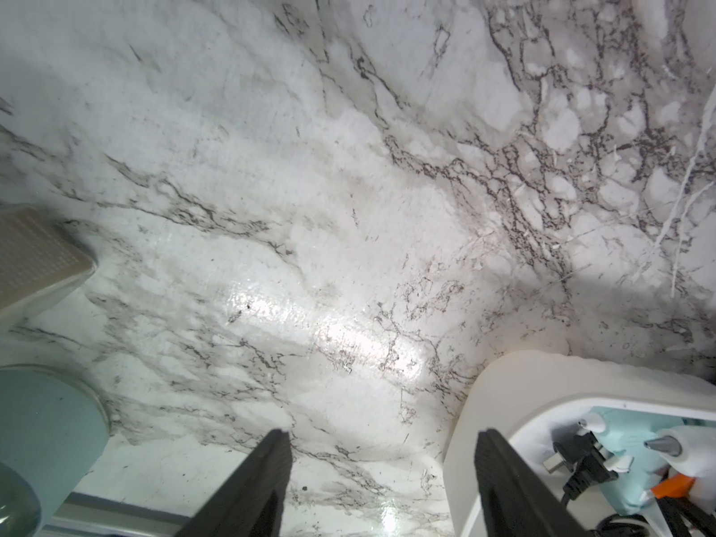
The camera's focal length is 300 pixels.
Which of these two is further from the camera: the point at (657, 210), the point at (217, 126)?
The point at (657, 210).

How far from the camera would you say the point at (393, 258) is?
18.6 centimetres.

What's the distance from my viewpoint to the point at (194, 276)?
18.4 centimetres.

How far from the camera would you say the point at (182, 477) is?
23.5 centimetres.

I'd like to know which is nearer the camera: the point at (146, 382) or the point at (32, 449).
The point at (32, 449).

